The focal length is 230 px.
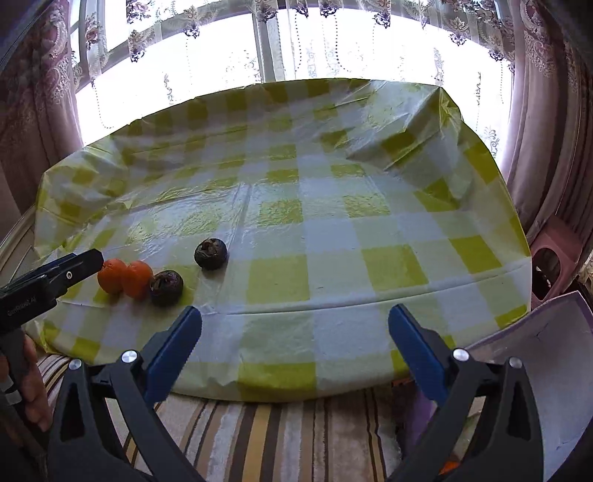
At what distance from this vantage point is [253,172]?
1.336 ft

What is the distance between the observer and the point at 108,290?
0.657ft

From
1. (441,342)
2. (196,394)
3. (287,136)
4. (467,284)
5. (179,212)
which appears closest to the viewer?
(441,342)

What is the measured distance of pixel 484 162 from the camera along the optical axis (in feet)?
0.707

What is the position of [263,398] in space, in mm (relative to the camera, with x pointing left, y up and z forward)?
(24, -114, 140)

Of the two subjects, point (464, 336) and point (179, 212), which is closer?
point (464, 336)

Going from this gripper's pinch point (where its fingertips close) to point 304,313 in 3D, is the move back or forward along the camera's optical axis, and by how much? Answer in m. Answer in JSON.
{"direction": "forward", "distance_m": 0.055}

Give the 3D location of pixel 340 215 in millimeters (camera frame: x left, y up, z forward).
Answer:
(-56, 35, 279)

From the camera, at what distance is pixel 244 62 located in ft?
1.782

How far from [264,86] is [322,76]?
0.563ft

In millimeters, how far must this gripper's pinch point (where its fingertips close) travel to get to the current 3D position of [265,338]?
61

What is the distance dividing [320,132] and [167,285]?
1.428ft

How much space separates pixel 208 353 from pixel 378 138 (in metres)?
0.406

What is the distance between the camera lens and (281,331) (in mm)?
173

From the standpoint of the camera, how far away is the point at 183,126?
1.740 feet

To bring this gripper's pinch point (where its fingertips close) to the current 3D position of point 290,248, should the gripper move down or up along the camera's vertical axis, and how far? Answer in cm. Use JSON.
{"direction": "up", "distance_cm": 3.2}

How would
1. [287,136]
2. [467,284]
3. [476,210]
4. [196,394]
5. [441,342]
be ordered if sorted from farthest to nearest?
[287,136], [476,210], [467,284], [196,394], [441,342]

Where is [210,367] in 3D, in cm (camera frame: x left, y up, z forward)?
(6.6, -9.7, 15.1)

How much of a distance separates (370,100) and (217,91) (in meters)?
0.407

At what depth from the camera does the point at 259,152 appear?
0.477 metres

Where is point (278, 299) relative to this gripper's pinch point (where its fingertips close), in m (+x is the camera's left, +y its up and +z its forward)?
(0.016, -0.012, 0.067)

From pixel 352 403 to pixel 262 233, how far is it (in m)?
0.204

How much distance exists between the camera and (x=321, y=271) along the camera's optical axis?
0.216 metres

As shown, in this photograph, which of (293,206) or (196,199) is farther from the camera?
(196,199)

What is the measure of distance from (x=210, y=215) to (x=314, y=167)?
204 millimetres

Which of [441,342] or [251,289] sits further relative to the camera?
[251,289]

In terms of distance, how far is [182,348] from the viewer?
8.3 cm
